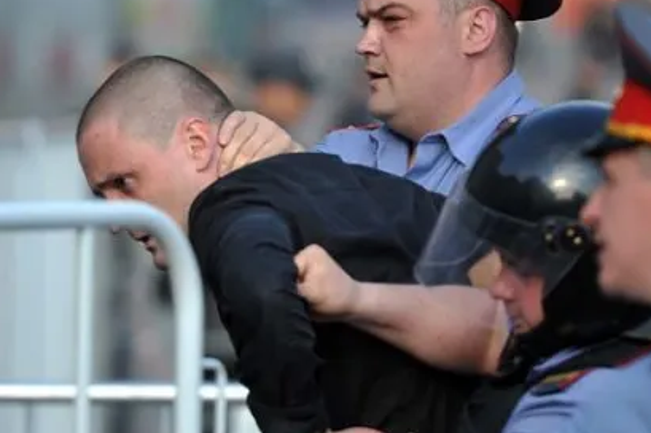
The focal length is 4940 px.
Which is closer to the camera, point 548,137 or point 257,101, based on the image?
point 548,137

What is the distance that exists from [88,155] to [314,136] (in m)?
15.8

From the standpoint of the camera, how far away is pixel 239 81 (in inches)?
1278

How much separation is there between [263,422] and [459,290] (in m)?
0.37

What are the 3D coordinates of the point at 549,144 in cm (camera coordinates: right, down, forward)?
(33, -11, 723)

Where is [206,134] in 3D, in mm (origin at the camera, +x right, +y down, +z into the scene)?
(-198, -136, 8195)

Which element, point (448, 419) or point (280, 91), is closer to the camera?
point (448, 419)

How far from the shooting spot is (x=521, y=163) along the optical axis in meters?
7.20

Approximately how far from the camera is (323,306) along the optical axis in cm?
726

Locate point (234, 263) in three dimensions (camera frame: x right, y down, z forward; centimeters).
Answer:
(-13, 7, 720)

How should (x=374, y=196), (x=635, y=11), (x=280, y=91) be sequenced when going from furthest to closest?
1. (x=280, y=91)
2. (x=374, y=196)
3. (x=635, y=11)

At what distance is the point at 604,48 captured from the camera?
3881 centimetres

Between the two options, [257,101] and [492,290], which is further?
[257,101]

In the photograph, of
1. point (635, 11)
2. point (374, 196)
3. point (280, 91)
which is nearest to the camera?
point (635, 11)

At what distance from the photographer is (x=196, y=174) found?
8.23 m

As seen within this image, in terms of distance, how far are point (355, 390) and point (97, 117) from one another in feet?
2.78

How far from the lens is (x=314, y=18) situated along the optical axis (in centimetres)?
6353

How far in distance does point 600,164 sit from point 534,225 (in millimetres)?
173

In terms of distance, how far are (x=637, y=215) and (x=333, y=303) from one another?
3.62ft

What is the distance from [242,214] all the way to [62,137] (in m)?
13.1

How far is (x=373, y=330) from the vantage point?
747 centimetres

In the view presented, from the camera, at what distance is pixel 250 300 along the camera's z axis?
709 cm

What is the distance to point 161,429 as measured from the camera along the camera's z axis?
18174 mm
